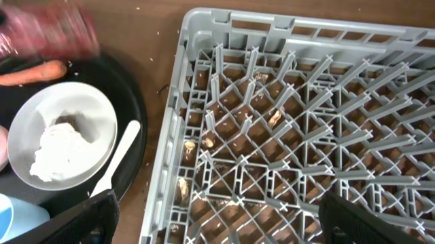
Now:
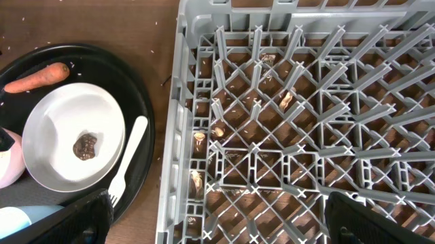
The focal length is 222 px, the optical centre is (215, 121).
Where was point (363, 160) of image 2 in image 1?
[342, 181]
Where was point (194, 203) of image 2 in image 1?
[179, 211]
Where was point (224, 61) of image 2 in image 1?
[220, 75]
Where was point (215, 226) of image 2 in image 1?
[198, 234]
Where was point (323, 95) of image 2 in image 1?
[309, 117]
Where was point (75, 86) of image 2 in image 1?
[70, 84]
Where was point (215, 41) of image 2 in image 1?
[213, 56]
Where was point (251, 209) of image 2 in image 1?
[234, 221]
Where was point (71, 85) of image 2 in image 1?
[66, 83]
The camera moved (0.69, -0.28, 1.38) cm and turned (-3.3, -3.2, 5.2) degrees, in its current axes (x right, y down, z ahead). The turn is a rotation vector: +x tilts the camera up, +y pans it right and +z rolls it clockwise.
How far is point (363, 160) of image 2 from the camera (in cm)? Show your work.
Same point in image 1: (342, 181)
Lens distortion: small
Corrected for the turn = (342, 181) rotated by (3.3, 3.2, -5.2) degrees = (362, 157)
Parallax in y = 157 − 160 = -3 px, too small to triangulate
Depth ≈ 32.3 cm
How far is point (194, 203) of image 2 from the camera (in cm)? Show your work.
Same point in image 1: (179, 211)
Lens distortion: small
Corrected for the turn = (179, 211) rotated by (3.3, 3.2, -5.2) degrees = (200, 198)
Parallax in x = 200 − 194 = 6 px, too small to triangulate
Depth ≈ 33.0 cm
